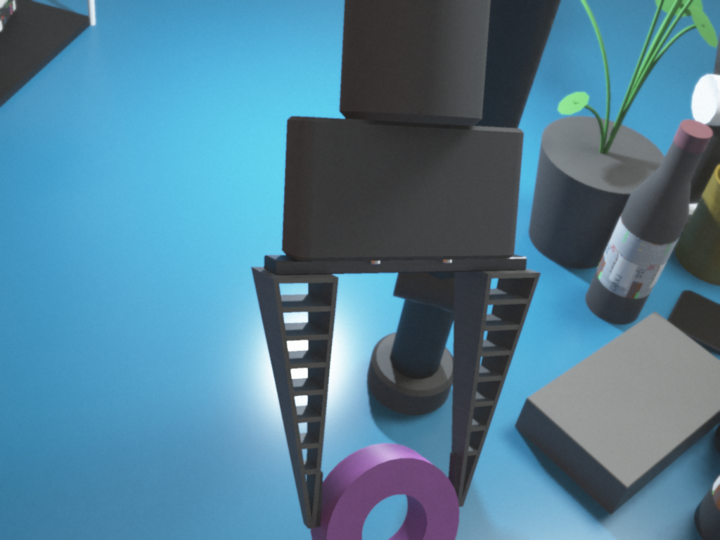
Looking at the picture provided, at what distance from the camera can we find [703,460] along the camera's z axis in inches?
33.36

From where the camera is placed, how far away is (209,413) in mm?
802

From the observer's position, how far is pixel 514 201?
1.290 feet

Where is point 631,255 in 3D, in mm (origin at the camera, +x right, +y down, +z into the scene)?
(271, -14, 905)

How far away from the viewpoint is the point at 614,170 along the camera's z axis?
953 mm

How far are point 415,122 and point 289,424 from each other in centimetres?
13.5

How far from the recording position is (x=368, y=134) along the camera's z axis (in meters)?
0.36

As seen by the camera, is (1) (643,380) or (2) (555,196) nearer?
(1) (643,380)

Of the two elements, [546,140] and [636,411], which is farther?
[546,140]

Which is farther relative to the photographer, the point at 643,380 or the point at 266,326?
the point at 643,380

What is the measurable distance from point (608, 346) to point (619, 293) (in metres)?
0.08

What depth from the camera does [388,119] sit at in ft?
1.16

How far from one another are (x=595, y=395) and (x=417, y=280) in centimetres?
22.0

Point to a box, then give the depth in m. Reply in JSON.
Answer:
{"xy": [626, 410], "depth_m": 0.821}

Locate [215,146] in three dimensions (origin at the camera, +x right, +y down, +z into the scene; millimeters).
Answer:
(-173, -148, 1089)

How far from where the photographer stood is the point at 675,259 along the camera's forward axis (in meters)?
1.06

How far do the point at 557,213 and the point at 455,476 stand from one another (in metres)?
0.61

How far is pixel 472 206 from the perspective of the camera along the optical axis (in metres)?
0.39
